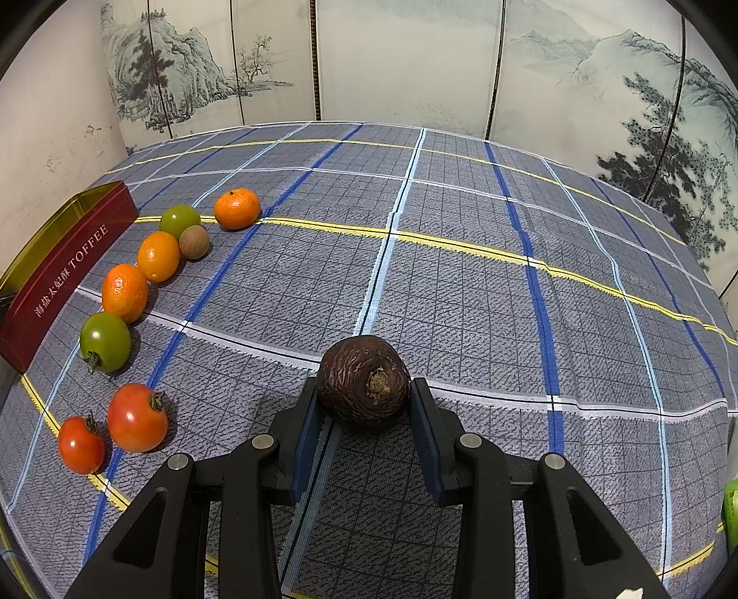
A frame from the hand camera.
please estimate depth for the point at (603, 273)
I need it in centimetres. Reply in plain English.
The point at (603, 273) sits 18.8 centimeters from the camera.

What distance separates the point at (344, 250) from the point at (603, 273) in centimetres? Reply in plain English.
As the crow flies, the point at (344, 250) to the point at (603, 273) is 21.9 centimeters.

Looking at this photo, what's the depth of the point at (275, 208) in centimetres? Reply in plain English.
The estimated depth of the point at (275, 208) from the camera is 23.2 centimeters.

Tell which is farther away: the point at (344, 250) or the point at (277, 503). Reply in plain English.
Of the point at (344, 250) and the point at (277, 503), the camera is farther from the point at (344, 250).

